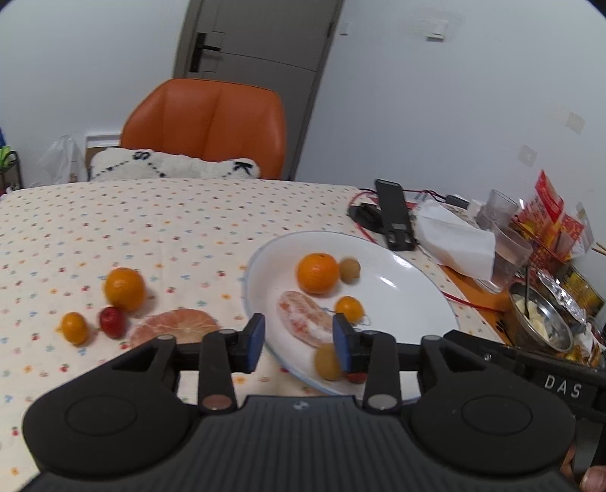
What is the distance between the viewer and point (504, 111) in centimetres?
62.1

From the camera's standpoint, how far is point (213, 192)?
0.421 meters

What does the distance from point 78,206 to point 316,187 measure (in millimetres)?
418

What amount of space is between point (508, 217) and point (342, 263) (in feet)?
1.488

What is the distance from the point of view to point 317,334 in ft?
0.683

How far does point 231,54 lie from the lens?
1.236 m

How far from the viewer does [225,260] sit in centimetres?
29.3

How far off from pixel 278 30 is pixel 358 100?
0.649 metres

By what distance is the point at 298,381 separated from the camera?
0.198 m

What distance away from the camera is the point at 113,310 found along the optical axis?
0.587 feet

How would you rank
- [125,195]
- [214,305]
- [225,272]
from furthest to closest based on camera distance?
1. [125,195]
2. [225,272]
3. [214,305]

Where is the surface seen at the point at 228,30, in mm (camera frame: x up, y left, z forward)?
(1205, 390, 1131)

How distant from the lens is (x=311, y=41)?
1.341 metres

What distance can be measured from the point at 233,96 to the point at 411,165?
0.714 metres

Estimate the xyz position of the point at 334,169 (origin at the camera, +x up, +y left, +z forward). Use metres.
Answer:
(0.456, -0.183, 1.487)

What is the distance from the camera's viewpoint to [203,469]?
3.8 cm

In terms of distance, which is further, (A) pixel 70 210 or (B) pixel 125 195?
(B) pixel 125 195

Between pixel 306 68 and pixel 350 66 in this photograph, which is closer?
pixel 350 66

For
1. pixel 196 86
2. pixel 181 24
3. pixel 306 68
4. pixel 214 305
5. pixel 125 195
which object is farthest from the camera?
pixel 306 68

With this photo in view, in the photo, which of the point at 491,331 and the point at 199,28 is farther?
the point at 199,28

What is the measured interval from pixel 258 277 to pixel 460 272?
316 mm

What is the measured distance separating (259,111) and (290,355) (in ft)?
2.157

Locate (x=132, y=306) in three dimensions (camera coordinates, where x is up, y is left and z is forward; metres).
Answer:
(-0.043, 0.135, 0.195)
